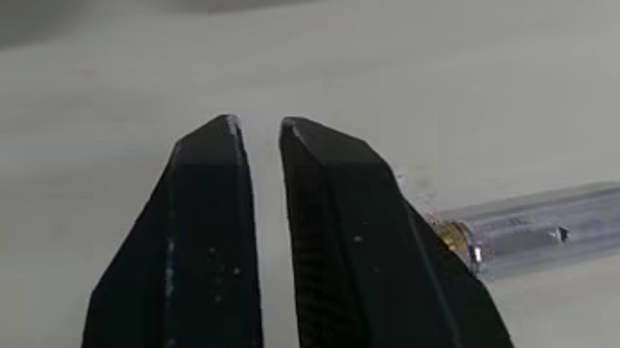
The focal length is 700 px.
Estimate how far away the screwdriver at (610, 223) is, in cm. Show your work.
Actual size ~ 1.5 cm
Edges: (603, 183), (615, 249)
Size in the image = sqrt((615 - 603)**2 + (249 - 183)**2) = 67 px
Depth = focal length * actual size / size in the image = 700 * 1.5 / 67 = 15.7 cm
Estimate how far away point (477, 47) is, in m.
0.169
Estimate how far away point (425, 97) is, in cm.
16.4
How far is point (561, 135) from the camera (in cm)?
16.8
